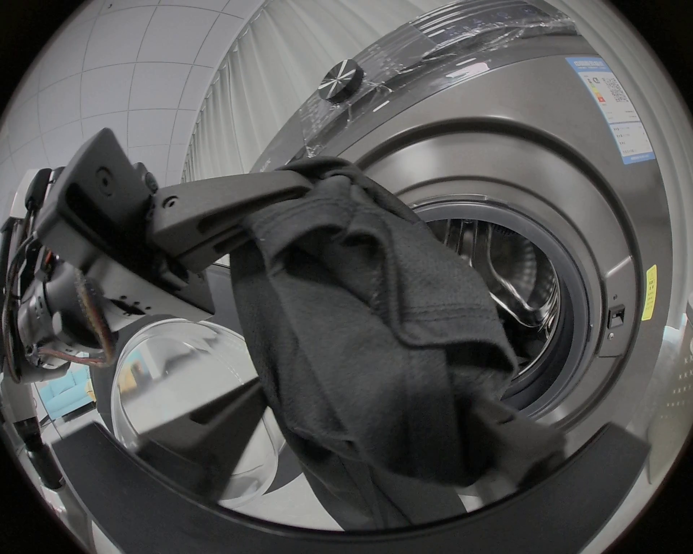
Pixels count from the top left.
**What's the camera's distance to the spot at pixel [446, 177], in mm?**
153mm

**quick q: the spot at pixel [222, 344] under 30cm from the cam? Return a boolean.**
true

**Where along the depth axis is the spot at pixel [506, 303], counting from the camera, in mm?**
367mm

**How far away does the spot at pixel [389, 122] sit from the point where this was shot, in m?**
0.155m

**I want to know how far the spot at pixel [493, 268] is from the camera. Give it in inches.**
14.5in

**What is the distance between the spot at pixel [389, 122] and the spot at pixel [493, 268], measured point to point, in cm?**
39.1cm

